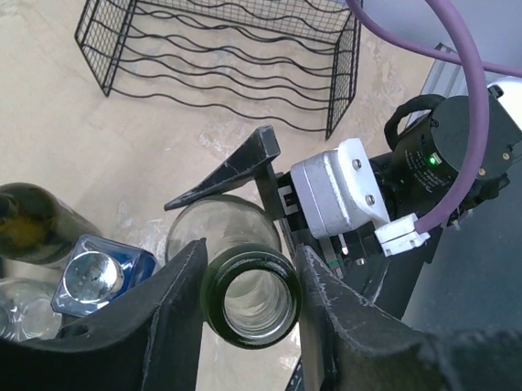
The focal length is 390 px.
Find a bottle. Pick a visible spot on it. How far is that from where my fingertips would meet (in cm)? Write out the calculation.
Where the fingertips would meet: at (251, 248), depth ~ 14.8 cm
Bottle: at (28, 227), depth ~ 36.1 cm
Ahead = object depth - fingertip depth = 36.1 - 14.8 = 21.3 cm
Right of the fingertips ~ -21.9 cm
Down from the fingertips ~ 1.7 cm
Straight-line distance = sqrt(ahead**2 + right**2 + down**2) = sqrt(21.3**2 + (-21.9)**2 + 1.7**2) = 30.6 cm
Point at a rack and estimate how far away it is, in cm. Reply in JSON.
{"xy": [225, 34], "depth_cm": 69.6}
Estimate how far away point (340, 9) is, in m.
0.745
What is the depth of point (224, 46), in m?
0.687
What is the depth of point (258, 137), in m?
0.259
